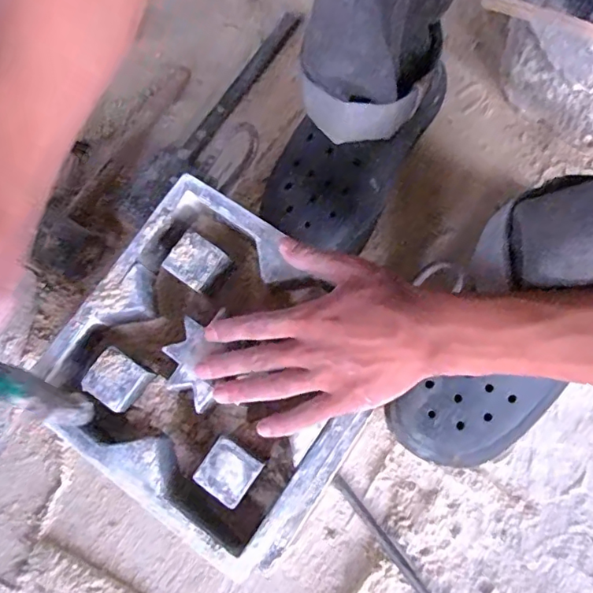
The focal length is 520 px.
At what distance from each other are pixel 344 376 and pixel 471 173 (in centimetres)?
30.4

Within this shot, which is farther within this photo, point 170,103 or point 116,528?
point 170,103

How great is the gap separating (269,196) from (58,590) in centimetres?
42.1

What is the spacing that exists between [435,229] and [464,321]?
232 millimetres

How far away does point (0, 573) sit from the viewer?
0.499m

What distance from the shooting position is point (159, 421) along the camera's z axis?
422 millimetres

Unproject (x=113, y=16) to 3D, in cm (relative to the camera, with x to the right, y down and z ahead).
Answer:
(-10.1, -15.3, 28.2)

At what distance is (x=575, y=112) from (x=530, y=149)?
0.174 feet

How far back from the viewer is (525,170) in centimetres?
54.9

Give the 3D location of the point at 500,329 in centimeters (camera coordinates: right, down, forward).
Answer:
(12.1, 2.0, 31.5)

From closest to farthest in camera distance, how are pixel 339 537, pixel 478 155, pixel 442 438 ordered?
pixel 442 438 < pixel 339 537 < pixel 478 155

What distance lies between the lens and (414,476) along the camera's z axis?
1.625ft

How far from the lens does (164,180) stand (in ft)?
1.895

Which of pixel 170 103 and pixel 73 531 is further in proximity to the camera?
pixel 170 103

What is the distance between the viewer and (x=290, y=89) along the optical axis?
1.988 ft

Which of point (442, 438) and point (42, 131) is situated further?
point (442, 438)

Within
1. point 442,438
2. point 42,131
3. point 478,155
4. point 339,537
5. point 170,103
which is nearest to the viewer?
point 42,131

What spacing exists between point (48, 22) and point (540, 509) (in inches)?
20.63

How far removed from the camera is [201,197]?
0.431 metres

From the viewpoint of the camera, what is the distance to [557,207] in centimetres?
29.3

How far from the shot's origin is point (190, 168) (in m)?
0.579

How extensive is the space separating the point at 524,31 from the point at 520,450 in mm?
409

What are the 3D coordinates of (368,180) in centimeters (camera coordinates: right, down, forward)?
(6.7, -10.9, 49.4)
